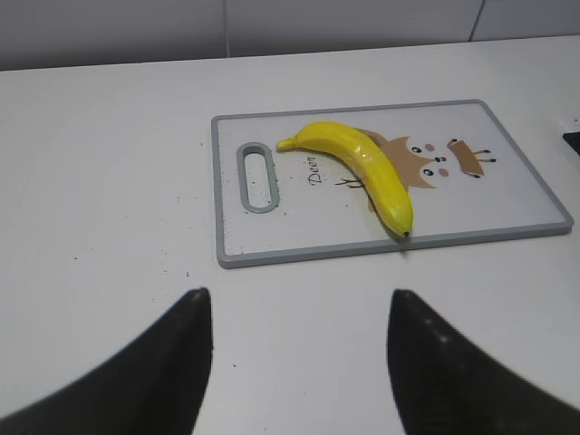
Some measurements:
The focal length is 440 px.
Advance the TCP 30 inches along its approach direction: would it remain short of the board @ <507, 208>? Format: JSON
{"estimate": false}
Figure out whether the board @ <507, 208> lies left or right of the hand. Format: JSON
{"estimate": "right"}
